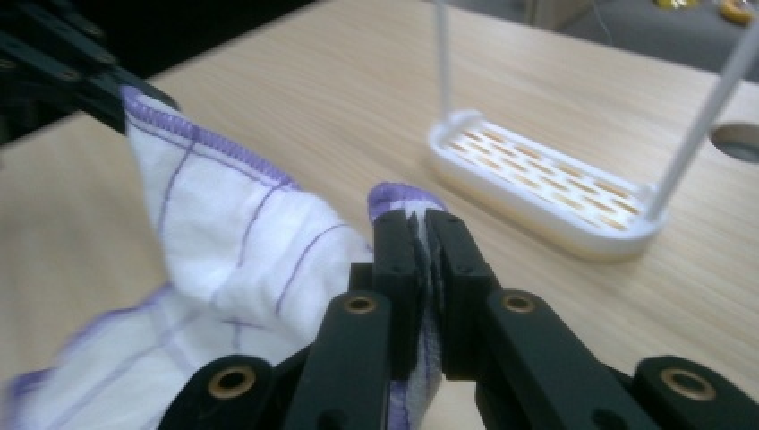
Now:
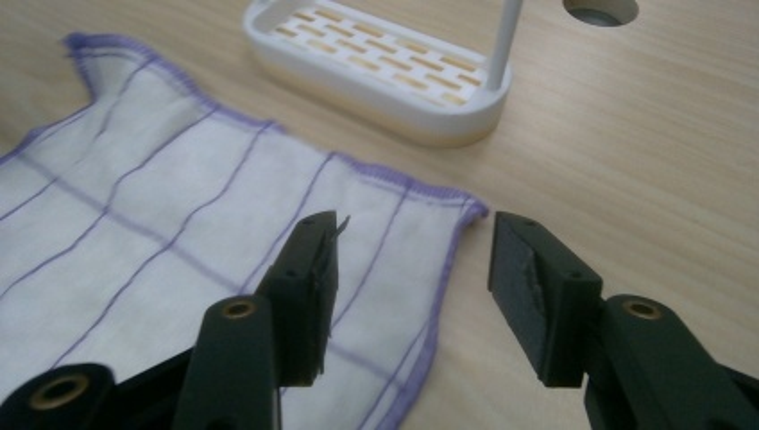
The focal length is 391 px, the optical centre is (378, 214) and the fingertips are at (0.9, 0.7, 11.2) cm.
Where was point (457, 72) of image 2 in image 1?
[610, 197]
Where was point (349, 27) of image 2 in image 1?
[511, 148]
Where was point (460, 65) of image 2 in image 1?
[613, 191]
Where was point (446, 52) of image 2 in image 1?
[599, 178]
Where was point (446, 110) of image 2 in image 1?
[607, 234]
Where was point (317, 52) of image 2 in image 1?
[486, 168]
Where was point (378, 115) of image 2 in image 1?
[539, 227]
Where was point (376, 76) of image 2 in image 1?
[538, 193]
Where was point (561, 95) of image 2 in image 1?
[710, 225]
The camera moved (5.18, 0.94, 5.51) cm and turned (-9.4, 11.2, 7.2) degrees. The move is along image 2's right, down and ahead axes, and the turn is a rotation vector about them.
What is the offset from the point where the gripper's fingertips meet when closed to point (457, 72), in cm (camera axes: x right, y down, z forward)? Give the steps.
Same point in image 1: (610, 197)
Lens distortion: small
With the camera's turn undone = (610, 197) rotated by (9.4, -11.2, -7.2) degrees = (513, 113)
Shift in x = 513 − 457 = 56 px
Pixels from centre = 513 − 378 = 135 px
Depth = (focal length × move right − pixels from centre × move ahead) / shift = (391 × 5.18 − 135 × 5.51) / 56 = (2025.38 − 743.85) / 56 = 1281.53 / 56 = 22.9 cm
Right of the camera = (x − centre x) × depth / focal length = (457 − 378) × 22.9 / 391 = 4.6 cm
Down from the camera = (y − centre y) × depth / focal length = (72 − 214) × 22.9 / 391 = -8.3 cm
From the fingertips = (right, down, depth) − fingertips = (4.6, -8.3, 22.9) − (0.9, 0.7, 11.2) = (3.7, -9.0, 11.7) cm
Between the fingers? no
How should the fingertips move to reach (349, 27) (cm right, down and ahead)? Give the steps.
Same point in image 1: (511, 148)
Lens distortion: small
With the camera's turn undone = (511, 148) rotated by (9.4, -11.2, -7.2) degrees = (421, 72)
Shift in x = 421 − 349 = 72 px
Pixels from centre = 421 − 378 = 43 px
Depth = (focal length × move right − pixels from centre × move ahead) / shift = (391 × 5.18 − 43 × 5.51) / 72 = (2025.38 − 236.93) / 72 = 1788.45 / 72 = 24.8 cm
Right of the camera = (x − centre x) × depth / focal length = (349 − 378) × 24.8 / 391 = -1.8 cm
Down from the camera = (y − centre y) × depth / focal length = (27 − 214) × 24.8 / 391 = -11.9 cm
From the fingertips = (right, down, depth) − fingertips = (-1.8, -11.9, 24.8) − (0.9, 0.7, 11.2) = (-2.7, -12.6, 13.6) cm
Between the fingers? no
